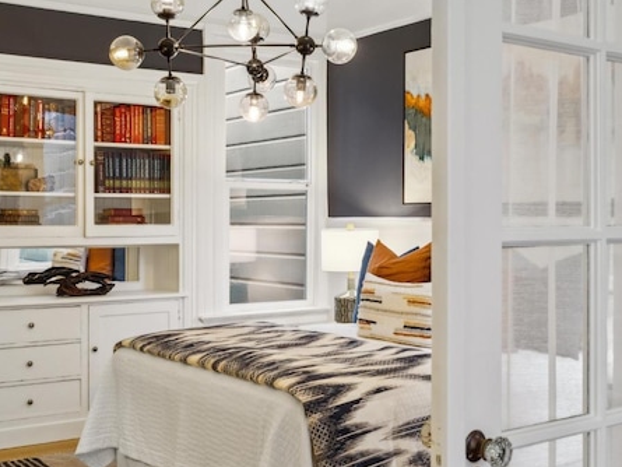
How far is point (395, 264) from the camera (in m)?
4.50
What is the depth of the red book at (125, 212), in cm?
570.9
